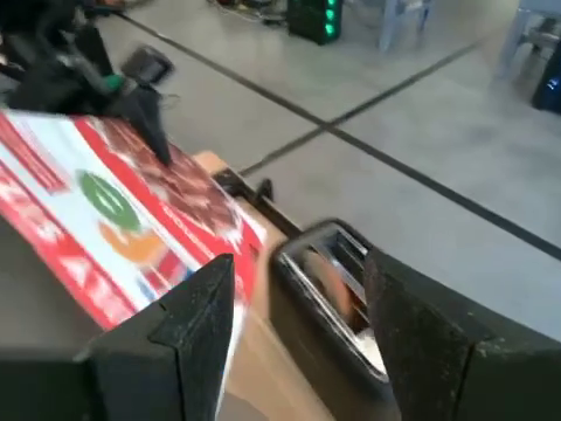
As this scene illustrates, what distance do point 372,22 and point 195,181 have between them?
13.342 feet

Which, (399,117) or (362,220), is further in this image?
(399,117)

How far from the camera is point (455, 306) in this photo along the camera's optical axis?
7.3 centimetres

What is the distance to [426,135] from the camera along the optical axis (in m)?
2.468

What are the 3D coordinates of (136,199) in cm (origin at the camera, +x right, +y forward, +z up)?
(-10.2, 26.2, 0.8)

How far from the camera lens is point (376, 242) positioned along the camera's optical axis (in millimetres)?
1846

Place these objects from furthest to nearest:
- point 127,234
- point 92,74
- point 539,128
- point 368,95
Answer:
point 368,95
point 539,128
point 92,74
point 127,234

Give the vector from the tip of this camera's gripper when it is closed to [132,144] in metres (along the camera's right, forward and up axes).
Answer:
(-0.132, 0.210, 0.076)

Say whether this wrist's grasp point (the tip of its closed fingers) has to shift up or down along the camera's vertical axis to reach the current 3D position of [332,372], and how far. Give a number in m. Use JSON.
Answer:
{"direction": "down", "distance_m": 0.177}

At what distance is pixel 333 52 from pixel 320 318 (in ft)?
11.349

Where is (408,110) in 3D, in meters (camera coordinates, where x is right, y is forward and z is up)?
(0.892, 2.702, 0.699)

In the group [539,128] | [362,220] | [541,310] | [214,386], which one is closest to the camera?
[214,386]

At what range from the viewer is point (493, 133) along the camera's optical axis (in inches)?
95.10

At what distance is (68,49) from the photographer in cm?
34.6

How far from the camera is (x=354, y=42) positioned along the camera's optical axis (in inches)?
141.35

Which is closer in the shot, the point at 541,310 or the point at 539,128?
the point at 541,310

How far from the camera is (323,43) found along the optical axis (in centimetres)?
365.4

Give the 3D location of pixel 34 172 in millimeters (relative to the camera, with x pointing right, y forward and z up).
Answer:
(-133, 197, 21)

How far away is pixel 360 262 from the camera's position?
49.3 centimetres

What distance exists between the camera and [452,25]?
3.682 m

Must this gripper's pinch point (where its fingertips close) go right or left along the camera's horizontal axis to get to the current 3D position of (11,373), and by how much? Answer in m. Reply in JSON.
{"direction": "left", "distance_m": 0.029}

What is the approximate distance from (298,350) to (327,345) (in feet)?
0.362

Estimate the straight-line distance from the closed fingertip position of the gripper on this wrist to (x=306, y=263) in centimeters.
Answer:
39.1

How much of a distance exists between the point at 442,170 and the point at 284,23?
8.996ft

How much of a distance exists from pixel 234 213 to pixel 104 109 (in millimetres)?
162

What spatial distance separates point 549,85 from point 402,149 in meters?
1.035

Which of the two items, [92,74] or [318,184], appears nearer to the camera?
[92,74]
